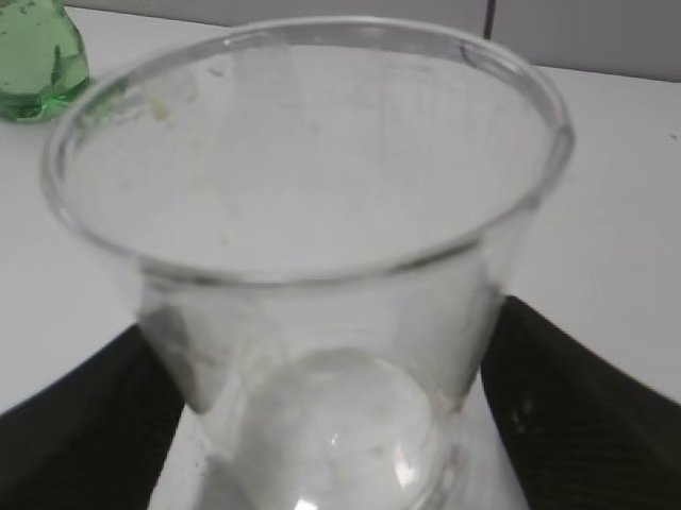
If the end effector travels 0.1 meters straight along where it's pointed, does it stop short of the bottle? yes
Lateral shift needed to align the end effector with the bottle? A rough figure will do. left 0.15 meters
